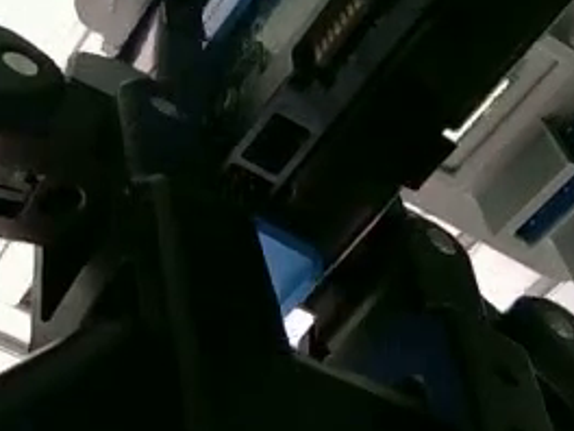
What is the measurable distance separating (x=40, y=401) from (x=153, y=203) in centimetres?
2.8

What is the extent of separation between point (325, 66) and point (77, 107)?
3.2cm

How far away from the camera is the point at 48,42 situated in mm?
266

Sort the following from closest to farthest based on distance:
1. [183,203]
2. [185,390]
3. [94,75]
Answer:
[185,390] < [183,203] < [94,75]

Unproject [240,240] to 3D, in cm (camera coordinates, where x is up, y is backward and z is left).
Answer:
(-0.3, -9.4, 0.5)

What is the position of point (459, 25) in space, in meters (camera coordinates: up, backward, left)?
(0.023, -0.104, -0.020)

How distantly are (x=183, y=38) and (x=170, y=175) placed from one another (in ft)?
0.174

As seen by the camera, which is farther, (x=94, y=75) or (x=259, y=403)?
(x=94, y=75)

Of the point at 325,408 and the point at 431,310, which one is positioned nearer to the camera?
the point at 325,408

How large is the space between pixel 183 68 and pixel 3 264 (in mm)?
209

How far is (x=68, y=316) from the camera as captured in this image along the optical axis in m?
0.099

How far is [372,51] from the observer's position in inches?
4.20

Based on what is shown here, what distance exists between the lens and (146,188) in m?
0.094

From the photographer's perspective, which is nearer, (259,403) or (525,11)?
(259,403)

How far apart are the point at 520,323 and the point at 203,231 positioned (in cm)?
5.3

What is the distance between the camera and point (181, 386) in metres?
0.074

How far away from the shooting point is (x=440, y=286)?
0.379ft

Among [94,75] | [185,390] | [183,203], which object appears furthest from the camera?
[94,75]

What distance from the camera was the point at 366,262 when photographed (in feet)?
0.422

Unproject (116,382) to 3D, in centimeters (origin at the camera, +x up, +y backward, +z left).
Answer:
(-1.5, -7.7, 1.5)

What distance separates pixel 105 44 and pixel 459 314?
18.4 centimetres

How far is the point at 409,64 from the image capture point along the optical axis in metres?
0.107

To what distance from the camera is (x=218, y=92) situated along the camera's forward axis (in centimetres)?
12.8
